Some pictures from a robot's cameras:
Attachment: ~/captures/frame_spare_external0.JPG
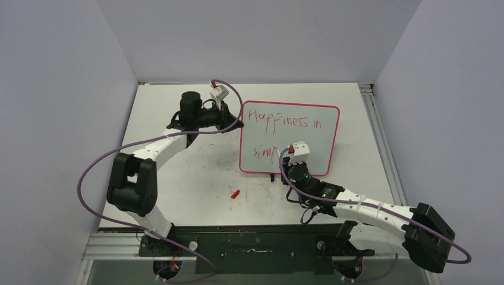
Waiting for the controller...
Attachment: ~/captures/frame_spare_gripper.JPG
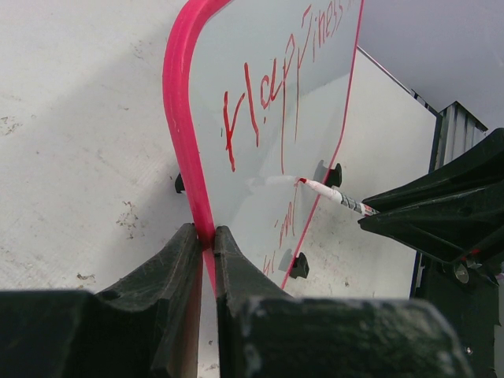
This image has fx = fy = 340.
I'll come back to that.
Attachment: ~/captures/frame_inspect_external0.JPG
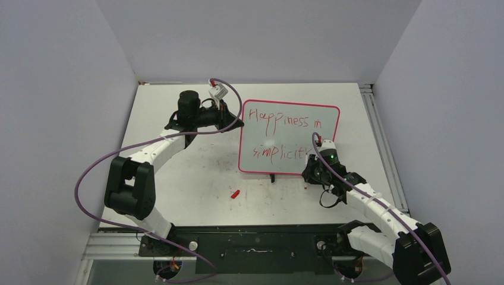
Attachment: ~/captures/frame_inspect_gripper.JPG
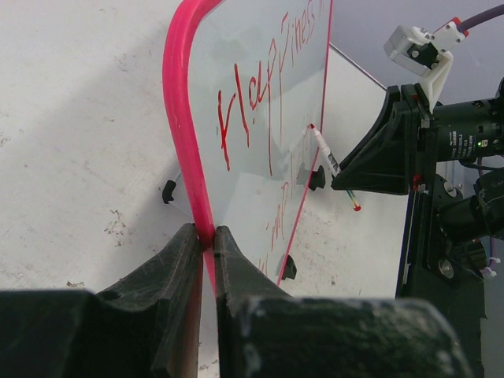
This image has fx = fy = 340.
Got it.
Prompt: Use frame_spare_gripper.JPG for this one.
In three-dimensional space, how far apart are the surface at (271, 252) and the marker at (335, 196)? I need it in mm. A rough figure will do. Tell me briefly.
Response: approx 87 mm

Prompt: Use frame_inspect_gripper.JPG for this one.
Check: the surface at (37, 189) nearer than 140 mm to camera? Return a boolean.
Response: False

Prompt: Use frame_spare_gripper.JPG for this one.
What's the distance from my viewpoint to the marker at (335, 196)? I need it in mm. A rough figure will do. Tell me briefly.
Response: The marker at (335, 196) sits about 302 mm away.

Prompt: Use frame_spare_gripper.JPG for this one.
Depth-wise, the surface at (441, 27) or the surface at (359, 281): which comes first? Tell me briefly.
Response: The surface at (359, 281) is in front.

